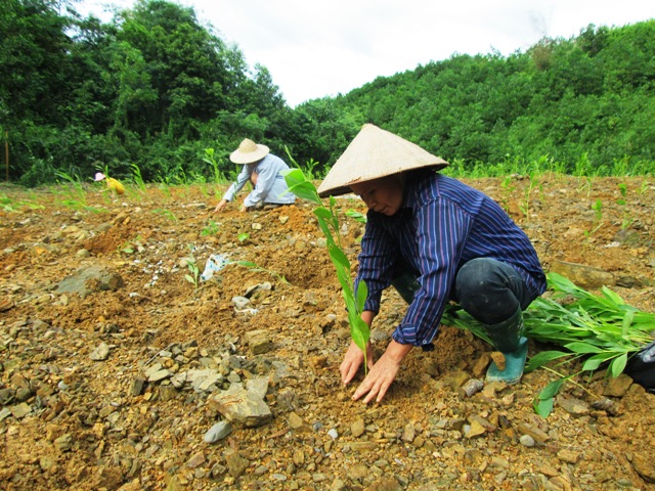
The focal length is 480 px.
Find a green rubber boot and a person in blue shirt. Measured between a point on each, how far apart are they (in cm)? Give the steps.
Green rubber boot: at (509, 349), depth ~ 169.7 cm
Person in blue shirt: at (433, 256), depth ~ 148.0 cm
Gap across the image ~ 46.3 cm
Depth gap = 169.7 - 148.0 = 21.7 cm
Distance = sqrt(gap across the image**2 + depth gap**2) = sqrt(46.3**2 + 21.7**2) = 51.1 cm
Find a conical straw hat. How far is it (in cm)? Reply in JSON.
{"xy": [375, 160], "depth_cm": 153.2}
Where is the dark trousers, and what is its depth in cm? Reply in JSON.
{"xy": [476, 288], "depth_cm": 155.6}
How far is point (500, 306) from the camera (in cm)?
157.1
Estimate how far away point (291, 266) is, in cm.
285.5
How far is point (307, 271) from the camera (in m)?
2.853
